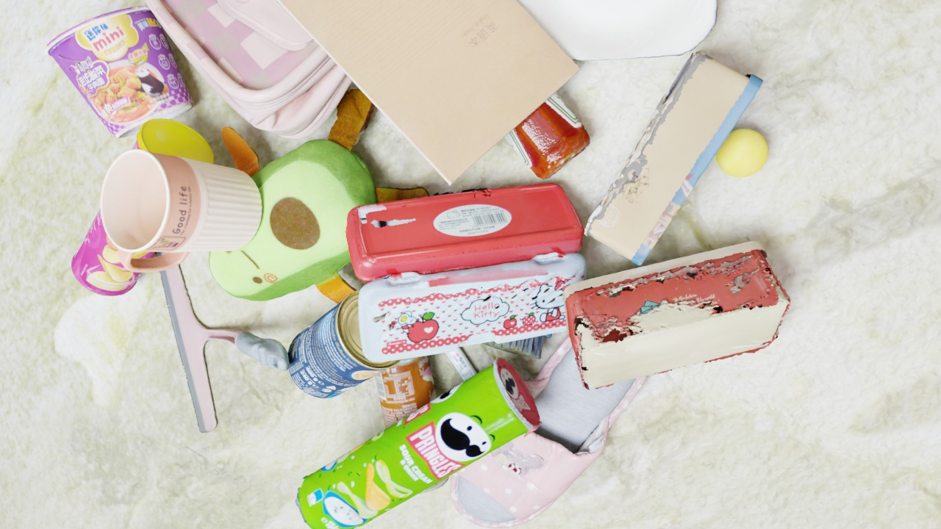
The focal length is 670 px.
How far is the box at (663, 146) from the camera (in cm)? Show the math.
Opposite edges: (727, 66), (608, 247)
Physical size across the line of sight ≈ 17.6 cm
Apparent size = √((727 − 608)² + (247 − 66)²) = 217 px
Distance = focal length × physical size / apparent size = 670 × 17.6 / 217 = 54.3 cm
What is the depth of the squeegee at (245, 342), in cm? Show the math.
Opposite edges: (168, 269), (211, 431)
Physical size across the line of sight ≈ 17.6 cm
Apparent size = √((211 − 168)² + (431 − 269)²) = 168 px
Distance = focal length × physical size / apparent size = 670 × 17.6 / 168 = 70.2 cm
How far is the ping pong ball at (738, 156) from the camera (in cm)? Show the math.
Opposite edges: (715, 155), (768, 155)
Physical size across the line of sight ≈ 4.3 cm
Apparent size = 768 − 715 = 53 px
Distance = focal length × physical size / apparent size = 670 × 4.3 / 53 = 54.4 cm
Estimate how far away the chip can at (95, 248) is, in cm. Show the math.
Opposite edges: (190, 127), (86, 288)
Physical size across the line of sight ≈ 19.8 cm
Apparent size = √((190 − 86)² + (288 − 127)²) = 192 px
Distance = focal length × physical size / apparent size = 670 × 19.8 / 192 = 69.1 cm
